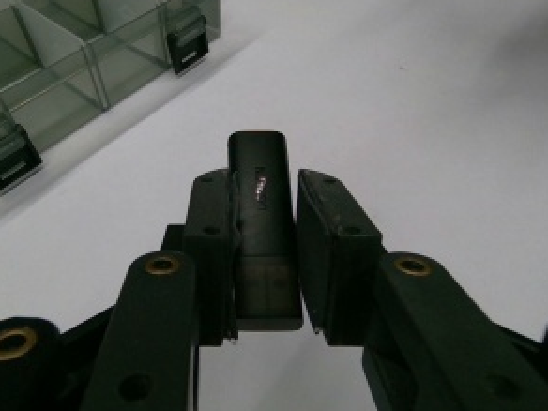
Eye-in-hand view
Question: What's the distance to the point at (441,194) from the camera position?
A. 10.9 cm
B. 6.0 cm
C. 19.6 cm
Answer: C.

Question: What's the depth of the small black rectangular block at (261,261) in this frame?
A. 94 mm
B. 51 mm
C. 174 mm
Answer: A.

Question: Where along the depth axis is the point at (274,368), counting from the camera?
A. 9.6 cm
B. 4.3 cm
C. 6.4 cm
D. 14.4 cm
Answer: D.

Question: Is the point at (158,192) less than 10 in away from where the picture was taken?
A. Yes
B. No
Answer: A.

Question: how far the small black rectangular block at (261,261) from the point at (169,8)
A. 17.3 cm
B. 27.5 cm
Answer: A.

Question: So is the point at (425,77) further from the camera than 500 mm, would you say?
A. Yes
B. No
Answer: B.

